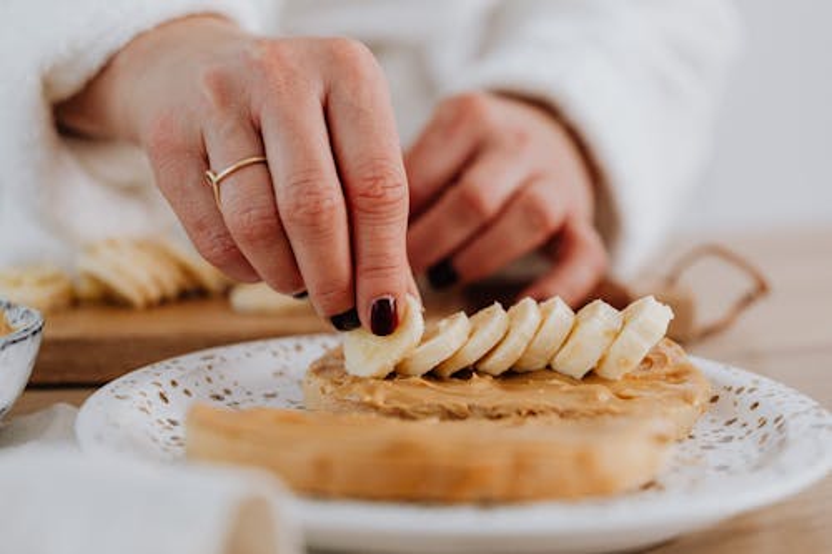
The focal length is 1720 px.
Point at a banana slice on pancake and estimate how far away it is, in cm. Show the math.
Location: (634, 336)
Edge pixels: (606, 378), (661, 303)
Span in pixels = sqrt((661 - 606)^2 + (378 - 303)^2) = 93 px
Physical span ≈ 2.8 cm
Depth = focal length * physical span / span in pixels = 1720 * 2.8 / 93 = 51.8 cm
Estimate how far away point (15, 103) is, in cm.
65.9
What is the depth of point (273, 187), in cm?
51.0
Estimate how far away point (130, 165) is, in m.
0.75
